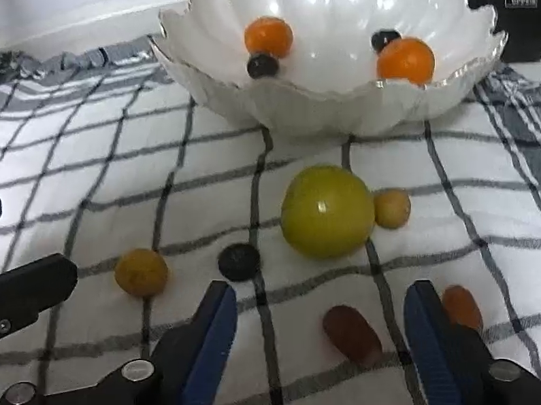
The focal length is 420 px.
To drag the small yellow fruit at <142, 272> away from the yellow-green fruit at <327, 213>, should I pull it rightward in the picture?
no

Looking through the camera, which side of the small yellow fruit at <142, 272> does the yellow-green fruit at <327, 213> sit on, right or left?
right

